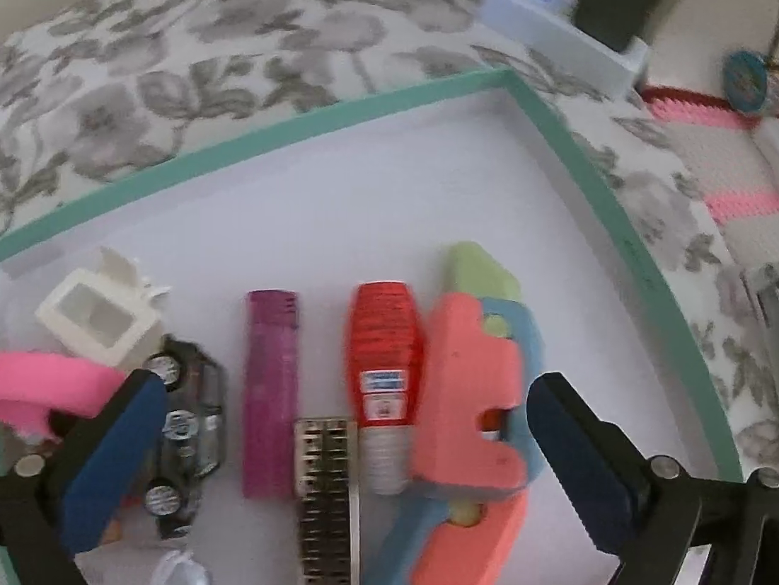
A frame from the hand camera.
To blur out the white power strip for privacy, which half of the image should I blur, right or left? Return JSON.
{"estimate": "right"}
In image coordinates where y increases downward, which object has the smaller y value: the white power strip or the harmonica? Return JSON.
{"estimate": "the white power strip"}
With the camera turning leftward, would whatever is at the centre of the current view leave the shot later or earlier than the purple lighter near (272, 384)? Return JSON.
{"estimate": "earlier"}
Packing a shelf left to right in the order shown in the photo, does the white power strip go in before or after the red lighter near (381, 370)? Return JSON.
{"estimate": "after"}
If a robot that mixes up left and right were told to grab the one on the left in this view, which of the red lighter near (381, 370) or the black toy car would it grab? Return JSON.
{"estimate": "the red lighter"}
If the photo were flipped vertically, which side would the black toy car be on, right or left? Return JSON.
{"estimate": "left"}
